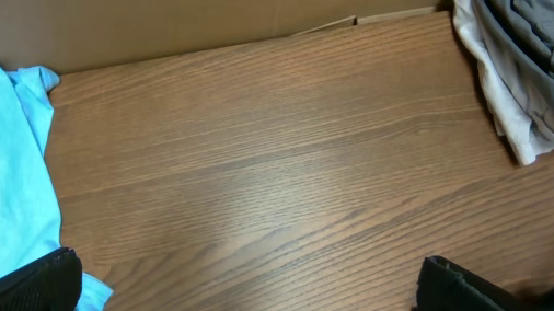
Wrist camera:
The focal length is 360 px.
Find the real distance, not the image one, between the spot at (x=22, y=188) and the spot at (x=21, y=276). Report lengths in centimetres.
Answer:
Approximately 40.2 cm
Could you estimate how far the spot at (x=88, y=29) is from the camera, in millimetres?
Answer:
Approximately 386 mm
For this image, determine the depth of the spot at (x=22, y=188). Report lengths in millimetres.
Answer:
Approximately 392 mm
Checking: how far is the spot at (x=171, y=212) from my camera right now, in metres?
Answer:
Approximately 0.420 m
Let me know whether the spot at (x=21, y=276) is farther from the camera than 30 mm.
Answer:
Yes
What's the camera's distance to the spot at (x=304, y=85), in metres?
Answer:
Approximately 0.487 m
